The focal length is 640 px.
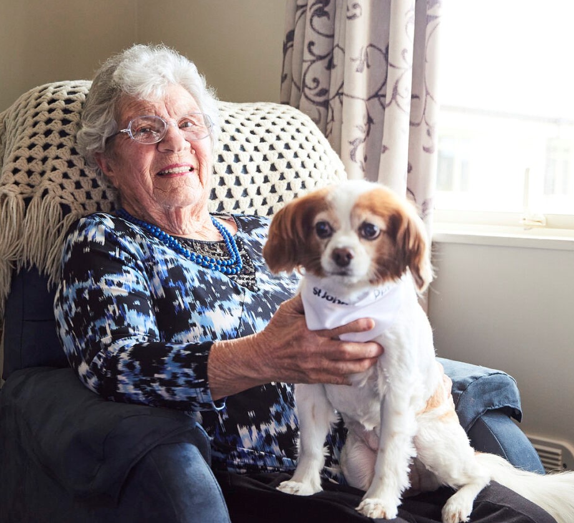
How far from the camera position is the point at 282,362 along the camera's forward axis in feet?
3.26

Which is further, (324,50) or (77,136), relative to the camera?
(324,50)

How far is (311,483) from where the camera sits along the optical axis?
103 cm

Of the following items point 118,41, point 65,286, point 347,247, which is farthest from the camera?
point 118,41

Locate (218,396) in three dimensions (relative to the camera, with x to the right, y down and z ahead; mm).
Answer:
(-110, 217, 1025)

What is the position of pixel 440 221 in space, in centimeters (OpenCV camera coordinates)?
(53, -14, 221)

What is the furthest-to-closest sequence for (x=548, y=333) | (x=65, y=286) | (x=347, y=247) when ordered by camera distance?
(x=548, y=333) → (x=65, y=286) → (x=347, y=247)

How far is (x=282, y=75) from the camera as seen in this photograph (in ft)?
6.88

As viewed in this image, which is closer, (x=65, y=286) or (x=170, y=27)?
(x=65, y=286)

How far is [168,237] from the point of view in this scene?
1318mm

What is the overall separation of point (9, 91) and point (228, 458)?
1.43 m

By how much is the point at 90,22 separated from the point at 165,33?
34 cm

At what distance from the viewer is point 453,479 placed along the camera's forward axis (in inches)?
42.2

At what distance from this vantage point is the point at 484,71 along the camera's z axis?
2.17 meters

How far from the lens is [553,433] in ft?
5.86

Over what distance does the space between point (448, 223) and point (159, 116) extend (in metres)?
1.20

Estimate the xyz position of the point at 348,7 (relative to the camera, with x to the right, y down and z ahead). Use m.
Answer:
(0.18, -0.73, 1.83)

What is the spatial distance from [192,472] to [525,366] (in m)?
1.22

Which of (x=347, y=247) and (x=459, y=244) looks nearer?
(x=347, y=247)

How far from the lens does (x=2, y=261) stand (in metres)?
1.36

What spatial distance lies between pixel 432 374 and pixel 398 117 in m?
0.94

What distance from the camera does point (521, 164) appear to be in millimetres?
2181

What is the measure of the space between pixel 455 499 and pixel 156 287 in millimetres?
652
